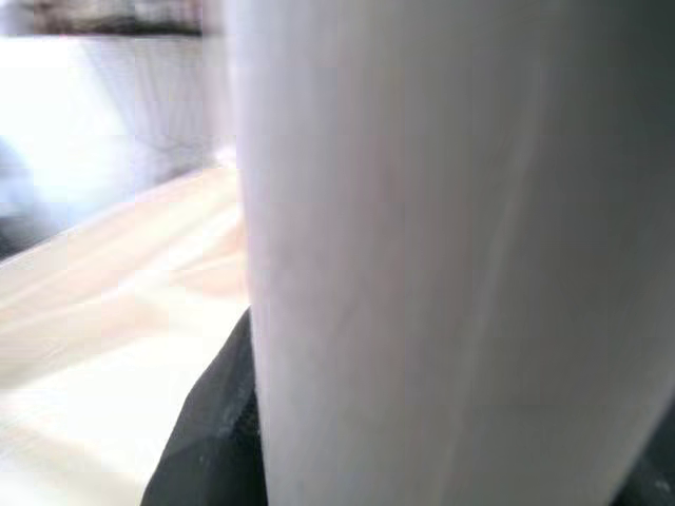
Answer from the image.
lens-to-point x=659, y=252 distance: 1.9 inches.
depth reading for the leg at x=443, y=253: 1.9 inches.
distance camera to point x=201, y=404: 2.5 inches.
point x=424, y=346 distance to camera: 2.1 inches.
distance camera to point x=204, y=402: 2.5 inches.
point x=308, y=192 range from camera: 2.1 inches.
